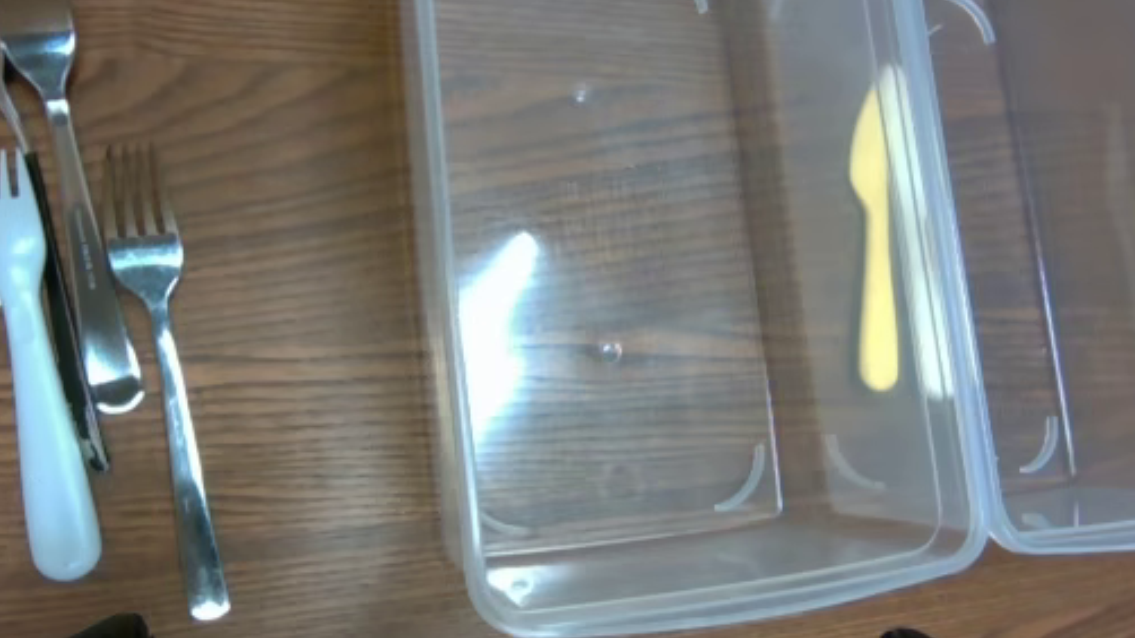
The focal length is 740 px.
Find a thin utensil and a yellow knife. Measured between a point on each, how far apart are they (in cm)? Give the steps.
Thin utensil: at (3, 238), depth ~ 25.8 cm
Yellow knife: at (867, 150), depth ~ 29.2 cm
Offset in the image plane ~ 32.5 cm
Depth offset = 29.2 - 25.8 = 3.4 cm
Total distance = sqrt(offset in the image plane**2 + depth offset**2) = sqrt(32.5**2 + 3.4**2) = 32.7 cm
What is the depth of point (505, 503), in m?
0.31
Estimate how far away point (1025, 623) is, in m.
0.38
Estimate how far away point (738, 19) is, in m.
0.37
